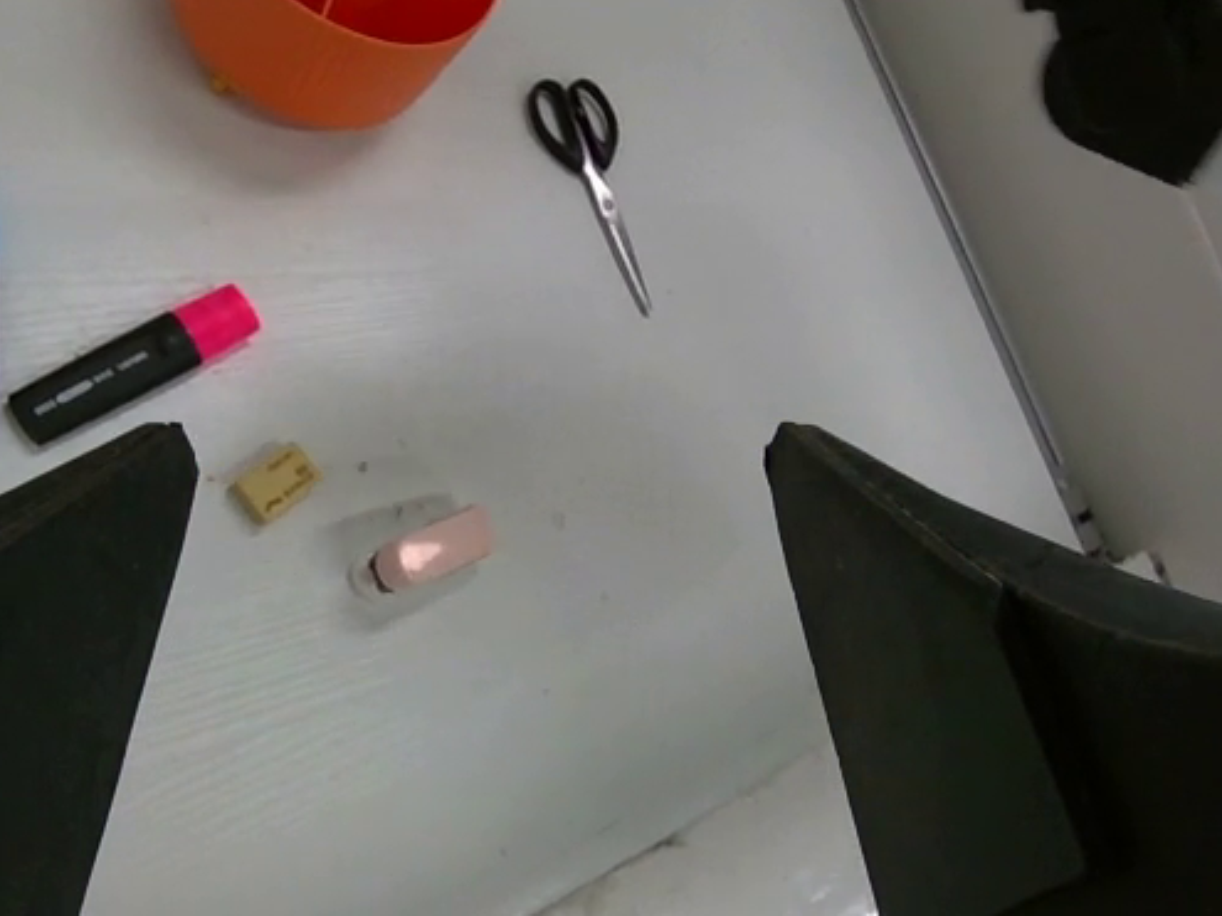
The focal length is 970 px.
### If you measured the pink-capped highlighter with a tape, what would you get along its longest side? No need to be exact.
4 inches

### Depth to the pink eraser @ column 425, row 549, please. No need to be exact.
16 inches

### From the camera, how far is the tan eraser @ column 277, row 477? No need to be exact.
16 inches

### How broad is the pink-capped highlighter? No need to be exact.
1 inch

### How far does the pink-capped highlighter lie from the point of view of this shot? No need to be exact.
15 inches

